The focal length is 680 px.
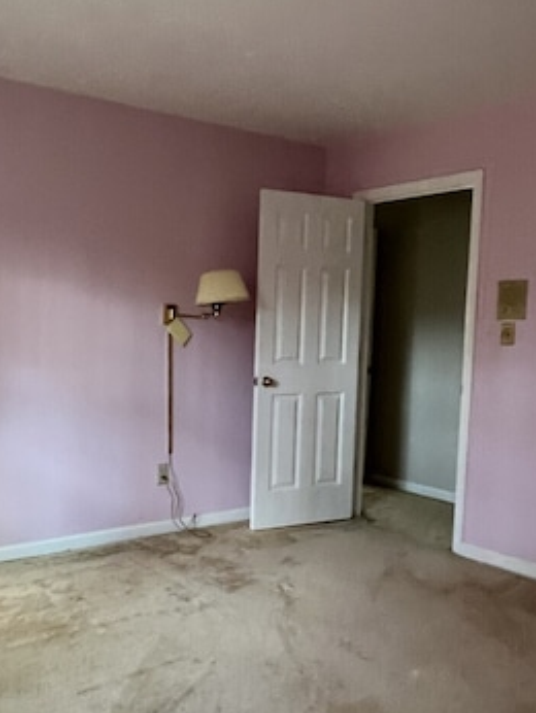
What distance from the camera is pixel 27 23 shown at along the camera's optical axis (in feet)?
9.19

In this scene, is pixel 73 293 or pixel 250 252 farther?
pixel 250 252

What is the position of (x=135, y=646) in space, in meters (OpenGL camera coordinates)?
(-0.56, -1.19, -2.66)

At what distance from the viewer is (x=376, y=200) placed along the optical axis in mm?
4787

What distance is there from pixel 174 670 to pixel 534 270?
2.77m

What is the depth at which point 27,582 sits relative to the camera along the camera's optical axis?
3230mm

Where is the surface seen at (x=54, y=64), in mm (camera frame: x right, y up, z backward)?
(-1076, 1422, -3291)

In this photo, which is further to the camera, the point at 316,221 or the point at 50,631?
the point at 316,221

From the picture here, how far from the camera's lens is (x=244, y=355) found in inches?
180

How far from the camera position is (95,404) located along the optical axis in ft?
12.6

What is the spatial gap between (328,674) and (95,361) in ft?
6.92

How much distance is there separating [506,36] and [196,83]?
1439 mm

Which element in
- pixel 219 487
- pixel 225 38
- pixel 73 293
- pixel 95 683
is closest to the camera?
pixel 95 683

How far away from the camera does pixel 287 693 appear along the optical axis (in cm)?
243

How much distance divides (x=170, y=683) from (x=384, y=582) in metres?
1.54

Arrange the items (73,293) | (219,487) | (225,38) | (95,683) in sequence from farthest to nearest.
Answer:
(219,487) → (73,293) → (225,38) → (95,683)

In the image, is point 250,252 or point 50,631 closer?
point 50,631

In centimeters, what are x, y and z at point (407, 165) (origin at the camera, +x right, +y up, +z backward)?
(80, 117, -454)

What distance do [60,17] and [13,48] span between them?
45 centimetres

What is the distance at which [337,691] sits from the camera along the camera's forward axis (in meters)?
2.48

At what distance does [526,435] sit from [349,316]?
4.41 feet

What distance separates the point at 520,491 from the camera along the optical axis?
13.1 ft

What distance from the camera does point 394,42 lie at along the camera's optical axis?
10.4 ft
